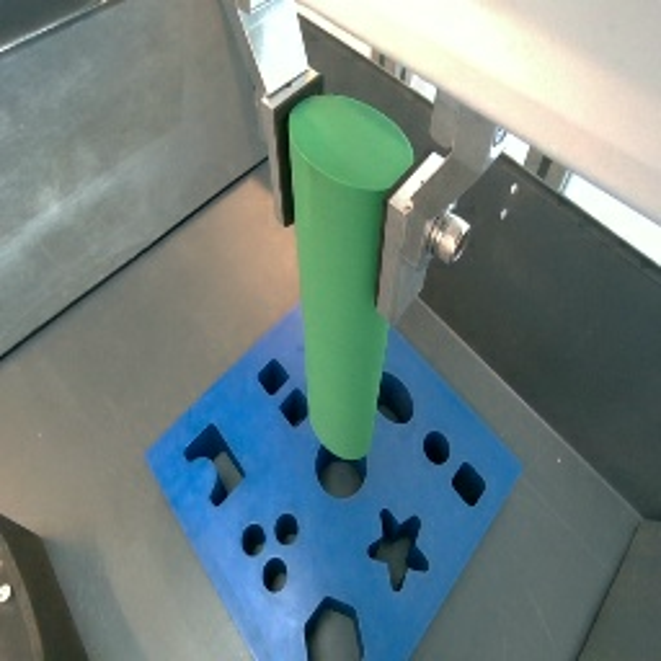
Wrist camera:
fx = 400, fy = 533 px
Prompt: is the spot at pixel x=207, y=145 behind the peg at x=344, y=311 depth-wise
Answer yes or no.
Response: Yes.

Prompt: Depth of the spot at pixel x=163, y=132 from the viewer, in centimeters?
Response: 51 centimeters.

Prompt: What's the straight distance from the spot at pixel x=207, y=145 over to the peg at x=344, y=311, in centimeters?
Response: 46 centimeters.

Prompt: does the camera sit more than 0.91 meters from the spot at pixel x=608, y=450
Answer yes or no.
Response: No.

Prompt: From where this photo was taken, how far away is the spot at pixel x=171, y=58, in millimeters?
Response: 500 millimeters.

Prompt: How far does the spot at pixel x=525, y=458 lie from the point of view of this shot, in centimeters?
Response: 39 centimeters.

